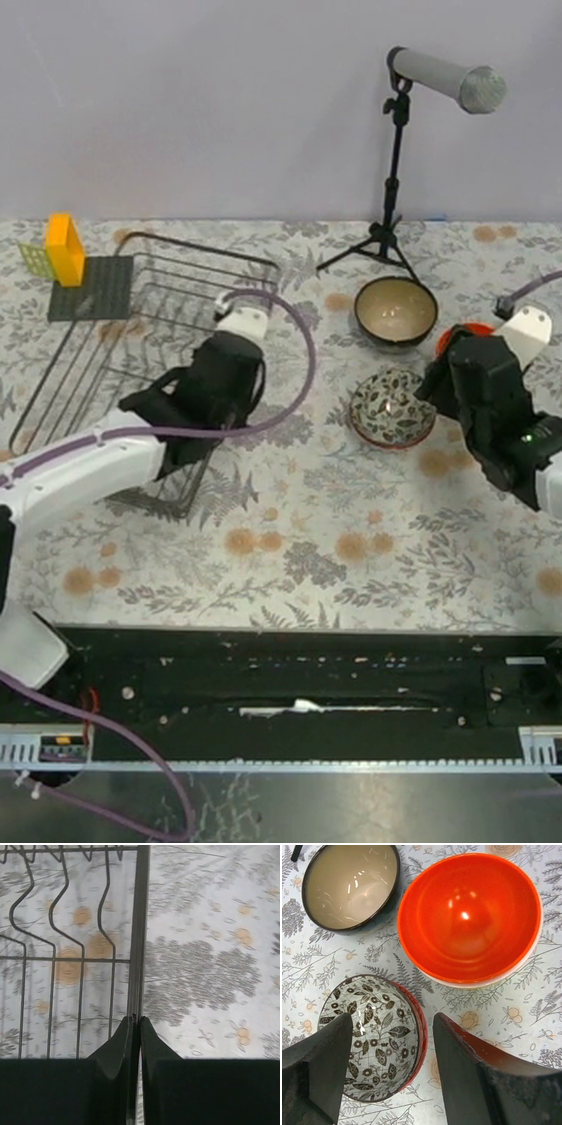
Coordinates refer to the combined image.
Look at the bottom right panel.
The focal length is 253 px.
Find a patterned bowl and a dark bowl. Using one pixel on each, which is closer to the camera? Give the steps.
Patterned bowl: pixel (377, 1037), depth ≈ 28.3 cm
Dark bowl: pixel (351, 883), depth ≈ 31.9 cm
Compare the depths: 28.3 < 31.9
Answer: patterned bowl
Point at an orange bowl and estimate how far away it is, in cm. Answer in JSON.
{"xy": [470, 915], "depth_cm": 22.9}
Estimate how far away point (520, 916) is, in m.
0.21
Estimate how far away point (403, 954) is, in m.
0.31
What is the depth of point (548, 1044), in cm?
24.3
